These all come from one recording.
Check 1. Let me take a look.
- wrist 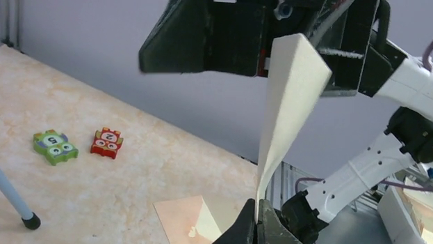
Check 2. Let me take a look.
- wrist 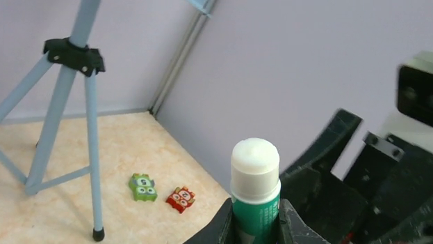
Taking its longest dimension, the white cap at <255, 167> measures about 2.4cm.
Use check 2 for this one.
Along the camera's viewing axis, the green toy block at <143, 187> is 68.1cm out.
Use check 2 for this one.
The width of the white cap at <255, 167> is 1.7cm.
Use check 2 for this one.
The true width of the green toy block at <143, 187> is 5.4cm.
